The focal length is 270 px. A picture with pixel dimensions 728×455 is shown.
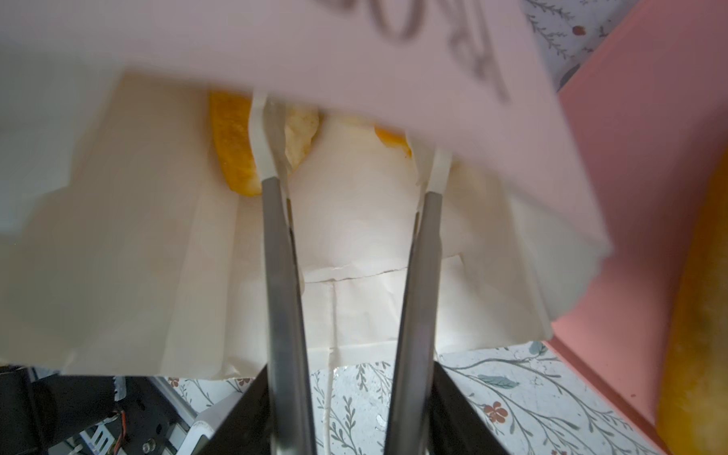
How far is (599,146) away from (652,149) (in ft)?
0.101

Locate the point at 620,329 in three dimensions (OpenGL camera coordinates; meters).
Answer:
(0.179, -0.067, -0.197)

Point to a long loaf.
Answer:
(705, 322)

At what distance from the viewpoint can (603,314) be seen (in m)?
0.200

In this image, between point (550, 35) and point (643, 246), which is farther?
point (550, 35)

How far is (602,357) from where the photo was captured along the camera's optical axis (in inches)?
7.82

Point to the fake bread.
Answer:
(230,155)

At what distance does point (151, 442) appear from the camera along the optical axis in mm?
286

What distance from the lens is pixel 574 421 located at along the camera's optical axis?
0.666 ft

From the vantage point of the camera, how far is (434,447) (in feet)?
0.263

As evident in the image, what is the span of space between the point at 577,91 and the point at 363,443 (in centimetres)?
32.2

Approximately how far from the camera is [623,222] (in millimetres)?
200

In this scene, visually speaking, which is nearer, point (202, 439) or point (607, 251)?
point (607, 251)

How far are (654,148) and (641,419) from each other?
17.4cm

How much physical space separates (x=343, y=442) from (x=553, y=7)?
0.391m

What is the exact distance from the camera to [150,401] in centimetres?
29.5

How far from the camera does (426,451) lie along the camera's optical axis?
0.242 ft

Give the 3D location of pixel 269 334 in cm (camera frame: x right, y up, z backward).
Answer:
(-2.7, -2.8, -7.6)
